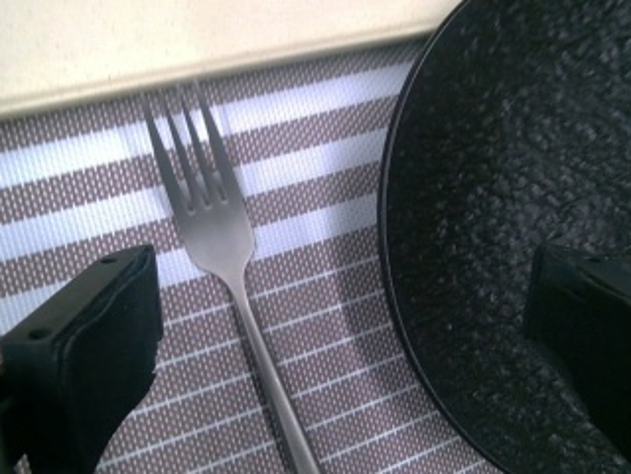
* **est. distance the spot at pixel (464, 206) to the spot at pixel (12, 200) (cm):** 15.3
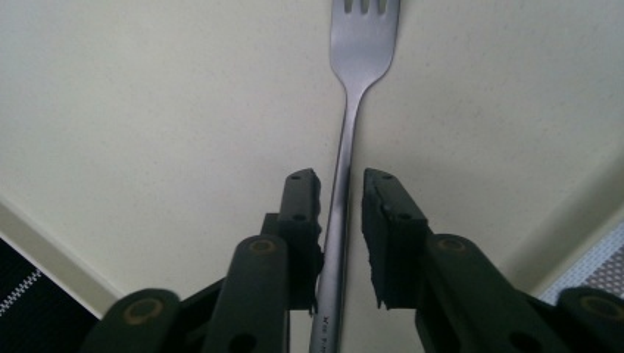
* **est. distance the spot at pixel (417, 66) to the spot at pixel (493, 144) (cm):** 3.9
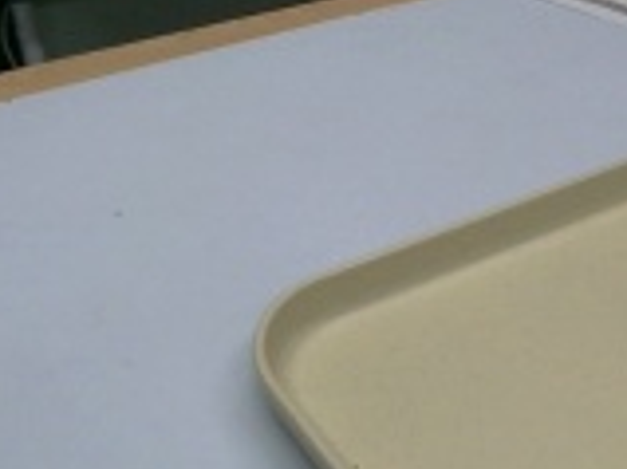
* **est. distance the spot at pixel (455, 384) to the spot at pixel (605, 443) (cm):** 4.0
